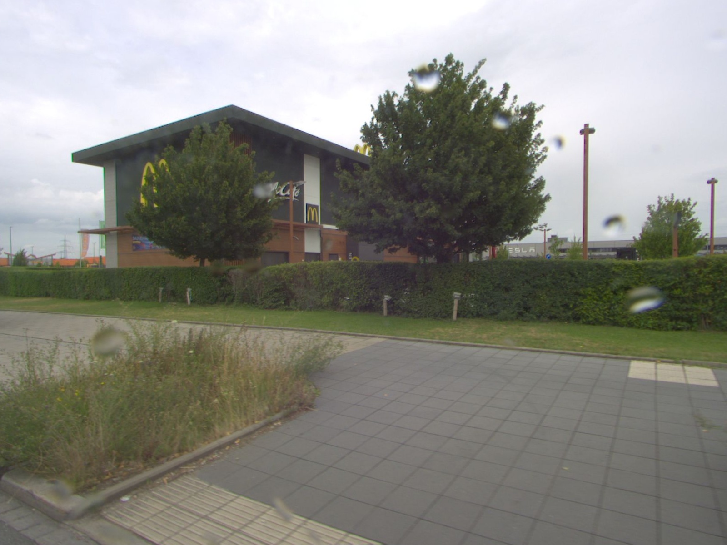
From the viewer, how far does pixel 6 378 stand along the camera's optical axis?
6031 mm

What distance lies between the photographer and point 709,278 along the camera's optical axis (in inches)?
336

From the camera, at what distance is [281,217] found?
2791 cm

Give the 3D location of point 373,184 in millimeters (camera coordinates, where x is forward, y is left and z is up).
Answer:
(10426, -238, 1971)

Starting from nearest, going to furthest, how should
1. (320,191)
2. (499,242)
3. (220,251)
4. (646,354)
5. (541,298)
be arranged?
(646,354)
(541,298)
(499,242)
(220,251)
(320,191)

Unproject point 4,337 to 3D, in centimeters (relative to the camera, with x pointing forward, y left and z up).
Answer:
(978, 776, -136)

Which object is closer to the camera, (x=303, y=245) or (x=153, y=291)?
(x=153, y=291)

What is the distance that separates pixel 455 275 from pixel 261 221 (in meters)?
9.17

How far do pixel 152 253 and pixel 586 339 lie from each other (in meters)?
27.6

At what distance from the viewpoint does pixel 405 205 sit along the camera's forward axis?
378 inches

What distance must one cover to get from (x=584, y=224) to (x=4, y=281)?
31819mm

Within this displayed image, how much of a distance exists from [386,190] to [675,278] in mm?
6110

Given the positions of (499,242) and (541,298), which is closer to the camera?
(541,298)

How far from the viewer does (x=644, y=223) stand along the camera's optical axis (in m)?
25.3

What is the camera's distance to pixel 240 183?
16.2 meters

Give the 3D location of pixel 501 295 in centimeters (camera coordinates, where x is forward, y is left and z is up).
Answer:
(1043, -325, -52)

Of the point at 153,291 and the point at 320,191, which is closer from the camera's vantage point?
the point at 153,291

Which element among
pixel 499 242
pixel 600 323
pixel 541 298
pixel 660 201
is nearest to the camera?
pixel 600 323

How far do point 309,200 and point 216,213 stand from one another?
14457 millimetres

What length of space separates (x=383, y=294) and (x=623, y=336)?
5910mm

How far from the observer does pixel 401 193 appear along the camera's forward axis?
10895 mm

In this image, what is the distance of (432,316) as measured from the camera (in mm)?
11183

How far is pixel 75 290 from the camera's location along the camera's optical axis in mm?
21812
